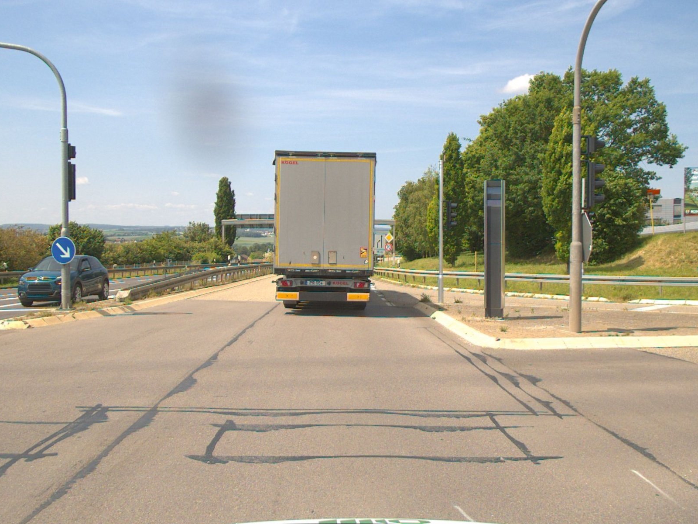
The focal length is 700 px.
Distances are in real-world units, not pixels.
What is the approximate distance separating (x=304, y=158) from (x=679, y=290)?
59.8 ft

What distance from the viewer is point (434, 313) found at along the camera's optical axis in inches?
733

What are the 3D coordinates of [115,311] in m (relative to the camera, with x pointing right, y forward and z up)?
(-5.74, 17.21, -1.17)

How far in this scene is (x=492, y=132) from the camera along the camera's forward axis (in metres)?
50.9

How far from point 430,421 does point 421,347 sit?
209 inches

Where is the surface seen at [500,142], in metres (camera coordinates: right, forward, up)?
(10.83, 50.48, 8.15)

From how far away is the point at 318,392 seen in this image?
26.0 ft

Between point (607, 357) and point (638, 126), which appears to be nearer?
point (607, 357)

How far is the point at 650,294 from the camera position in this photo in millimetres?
25422

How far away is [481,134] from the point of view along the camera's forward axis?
5926cm

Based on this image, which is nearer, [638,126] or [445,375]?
[445,375]

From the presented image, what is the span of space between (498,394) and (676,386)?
246cm

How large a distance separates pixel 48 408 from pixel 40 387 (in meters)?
1.19

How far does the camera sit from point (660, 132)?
49.3 metres

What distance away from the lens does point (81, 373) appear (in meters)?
8.91

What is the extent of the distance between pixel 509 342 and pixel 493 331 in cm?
114

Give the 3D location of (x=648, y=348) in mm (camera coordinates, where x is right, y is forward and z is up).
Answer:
(5228, 12396, -1431)

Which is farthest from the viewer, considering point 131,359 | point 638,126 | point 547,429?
point 638,126

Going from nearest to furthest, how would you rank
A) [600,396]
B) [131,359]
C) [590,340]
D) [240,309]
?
[600,396], [131,359], [590,340], [240,309]

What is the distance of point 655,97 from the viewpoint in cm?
4825

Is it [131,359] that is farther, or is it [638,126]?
[638,126]

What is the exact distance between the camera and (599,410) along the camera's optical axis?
285 inches

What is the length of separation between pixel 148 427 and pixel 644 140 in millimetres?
46638
